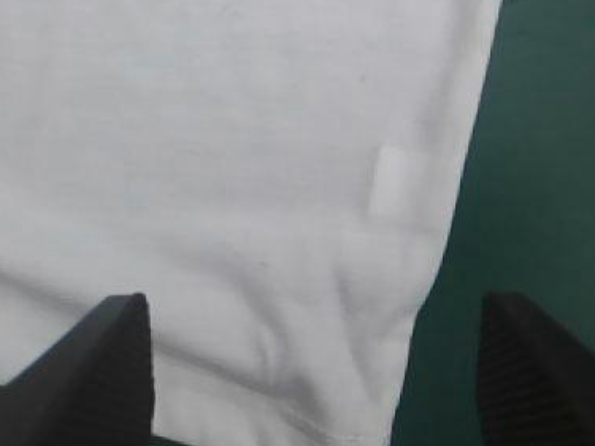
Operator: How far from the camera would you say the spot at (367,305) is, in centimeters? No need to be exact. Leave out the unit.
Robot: 23
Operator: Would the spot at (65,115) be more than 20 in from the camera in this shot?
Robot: No.
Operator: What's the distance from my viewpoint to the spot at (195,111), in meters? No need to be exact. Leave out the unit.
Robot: 0.22
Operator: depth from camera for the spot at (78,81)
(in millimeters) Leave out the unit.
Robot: 230
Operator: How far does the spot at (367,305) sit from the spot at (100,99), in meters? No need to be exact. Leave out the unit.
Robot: 0.10
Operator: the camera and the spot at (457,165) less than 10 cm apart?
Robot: No.
